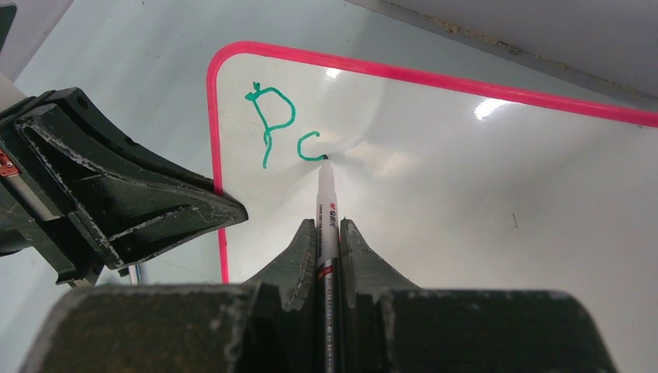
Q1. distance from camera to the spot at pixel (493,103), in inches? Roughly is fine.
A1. 6 inches.

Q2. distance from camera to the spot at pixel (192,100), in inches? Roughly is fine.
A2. 17 inches.

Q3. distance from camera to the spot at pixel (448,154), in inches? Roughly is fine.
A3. 7 inches.

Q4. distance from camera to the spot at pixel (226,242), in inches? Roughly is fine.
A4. 10 inches.

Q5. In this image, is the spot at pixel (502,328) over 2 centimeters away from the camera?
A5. Yes.

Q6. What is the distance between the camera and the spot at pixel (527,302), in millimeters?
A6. 34 millimeters.

